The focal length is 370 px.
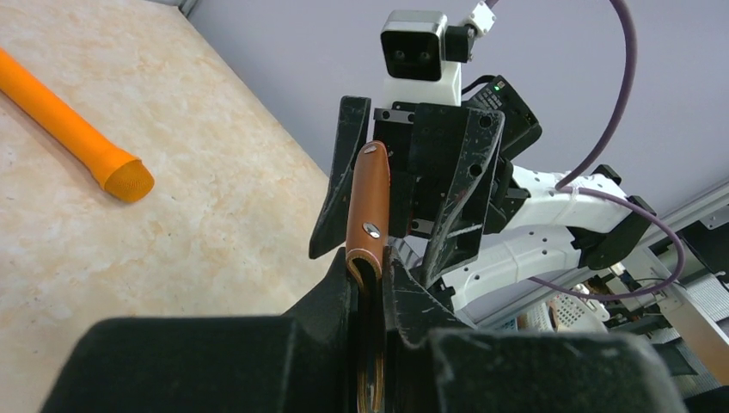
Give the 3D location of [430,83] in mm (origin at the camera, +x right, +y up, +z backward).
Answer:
(44, 90, -272)

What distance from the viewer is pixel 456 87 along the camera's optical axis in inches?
10.68

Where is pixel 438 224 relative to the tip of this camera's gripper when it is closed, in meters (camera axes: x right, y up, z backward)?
(0.039, 0.009, -0.065)

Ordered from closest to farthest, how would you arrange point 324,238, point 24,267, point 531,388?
point 531,388 → point 324,238 → point 24,267

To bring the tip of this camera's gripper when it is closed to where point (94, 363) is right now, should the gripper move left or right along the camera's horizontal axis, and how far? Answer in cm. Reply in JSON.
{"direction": "left", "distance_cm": 2.3}

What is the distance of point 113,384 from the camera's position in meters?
0.030

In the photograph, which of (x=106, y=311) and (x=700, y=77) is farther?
(x=700, y=77)

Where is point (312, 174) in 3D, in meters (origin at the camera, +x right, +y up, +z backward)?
(-0.123, 0.068, -0.787)

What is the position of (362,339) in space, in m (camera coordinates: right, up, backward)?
(-0.002, -0.036, -0.099)

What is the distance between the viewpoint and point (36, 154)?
15.14 inches

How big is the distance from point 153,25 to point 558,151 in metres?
0.814

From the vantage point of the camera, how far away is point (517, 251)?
533 mm

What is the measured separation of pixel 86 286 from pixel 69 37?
39.1 cm

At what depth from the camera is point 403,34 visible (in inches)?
9.70

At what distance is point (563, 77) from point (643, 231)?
1.133ft

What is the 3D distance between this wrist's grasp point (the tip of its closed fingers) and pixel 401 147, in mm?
151

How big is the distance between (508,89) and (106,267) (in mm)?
415

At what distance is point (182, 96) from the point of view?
623mm

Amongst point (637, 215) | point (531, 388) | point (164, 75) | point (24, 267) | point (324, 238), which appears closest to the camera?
point (531, 388)

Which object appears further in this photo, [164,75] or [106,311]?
[164,75]

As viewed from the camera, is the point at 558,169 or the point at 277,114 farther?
the point at 277,114

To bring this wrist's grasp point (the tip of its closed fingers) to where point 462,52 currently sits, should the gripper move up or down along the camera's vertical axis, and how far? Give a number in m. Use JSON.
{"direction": "up", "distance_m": 0.124}

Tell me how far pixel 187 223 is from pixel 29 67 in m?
0.260

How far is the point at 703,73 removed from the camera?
63.2 centimetres

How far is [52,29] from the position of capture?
1.652 ft

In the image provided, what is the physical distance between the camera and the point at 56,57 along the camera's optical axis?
0.480m

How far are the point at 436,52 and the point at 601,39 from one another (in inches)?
22.82
